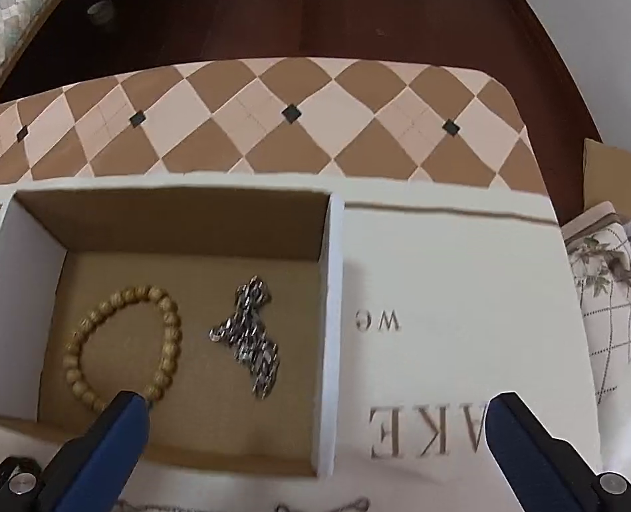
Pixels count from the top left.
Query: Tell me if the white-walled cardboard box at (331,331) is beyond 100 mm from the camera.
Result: yes
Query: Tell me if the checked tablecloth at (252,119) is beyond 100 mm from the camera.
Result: yes
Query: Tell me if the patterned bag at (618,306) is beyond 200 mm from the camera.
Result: yes
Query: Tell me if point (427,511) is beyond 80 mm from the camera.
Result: yes
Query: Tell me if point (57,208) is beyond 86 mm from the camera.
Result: yes
